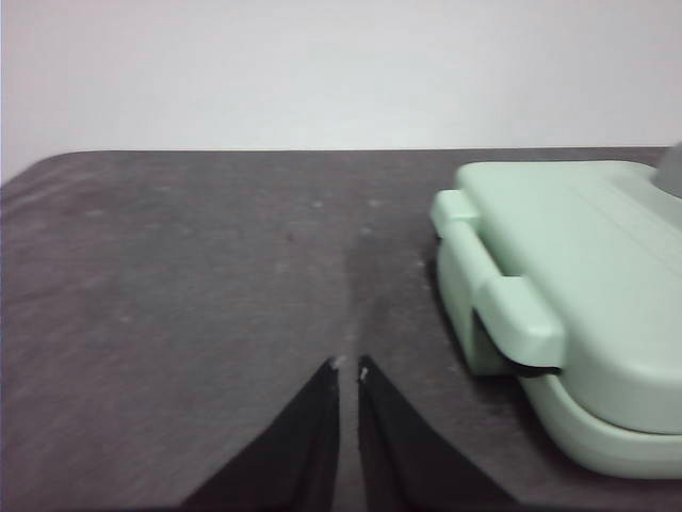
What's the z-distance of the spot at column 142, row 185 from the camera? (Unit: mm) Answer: 582 millimetres
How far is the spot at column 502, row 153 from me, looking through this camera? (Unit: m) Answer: 0.710 metres
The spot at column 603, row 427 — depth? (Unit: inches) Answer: 8.1 inches
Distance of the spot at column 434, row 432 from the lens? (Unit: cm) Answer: 8.5 centimetres
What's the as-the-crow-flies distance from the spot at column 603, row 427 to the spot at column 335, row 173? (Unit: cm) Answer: 47.5 centimetres
